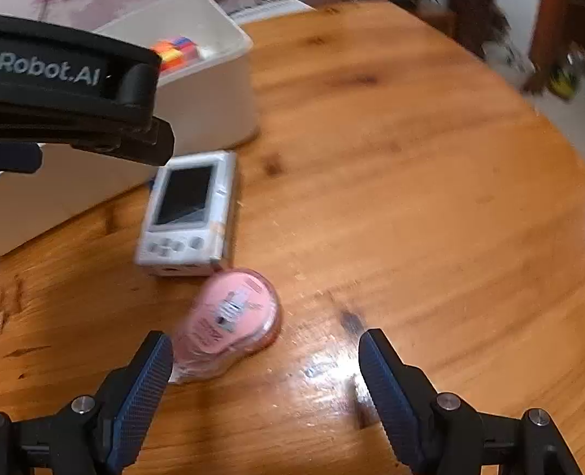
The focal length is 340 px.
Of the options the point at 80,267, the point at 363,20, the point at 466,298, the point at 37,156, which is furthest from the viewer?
the point at 363,20

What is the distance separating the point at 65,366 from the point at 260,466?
0.146 metres

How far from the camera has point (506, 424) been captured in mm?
68

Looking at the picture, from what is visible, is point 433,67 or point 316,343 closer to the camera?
point 316,343

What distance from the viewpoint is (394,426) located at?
0.264ft

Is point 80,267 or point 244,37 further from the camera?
point 80,267

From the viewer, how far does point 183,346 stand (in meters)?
0.166

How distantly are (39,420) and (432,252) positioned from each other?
207 millimetres

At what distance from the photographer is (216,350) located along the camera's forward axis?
0.530 feet

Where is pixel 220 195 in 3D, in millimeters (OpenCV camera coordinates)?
(-44, -26, 202)

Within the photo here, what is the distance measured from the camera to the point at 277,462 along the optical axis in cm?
14.1

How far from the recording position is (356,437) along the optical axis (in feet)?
0.474

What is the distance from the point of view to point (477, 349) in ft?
0.522

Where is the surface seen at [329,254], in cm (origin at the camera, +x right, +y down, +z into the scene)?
(2.3, 1.0, 20.2)

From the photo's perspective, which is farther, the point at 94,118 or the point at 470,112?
the point at 470,112

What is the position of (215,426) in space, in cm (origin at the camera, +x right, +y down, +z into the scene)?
(-3.9, 10.0, 15.3)

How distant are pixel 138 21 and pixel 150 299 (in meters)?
0.338

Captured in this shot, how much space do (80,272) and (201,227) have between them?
0.113 metres

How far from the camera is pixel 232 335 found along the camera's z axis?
6.48 inches

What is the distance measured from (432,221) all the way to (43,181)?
0.912ft

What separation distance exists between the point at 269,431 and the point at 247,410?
16 mm

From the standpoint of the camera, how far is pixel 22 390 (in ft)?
0.547

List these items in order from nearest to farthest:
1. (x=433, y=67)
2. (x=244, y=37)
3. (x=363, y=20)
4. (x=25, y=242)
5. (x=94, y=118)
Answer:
(x=94, y=118) < (x=244, y=37) < (x=25, y=242) < (x=433, y=67) < (x=363, y=20)
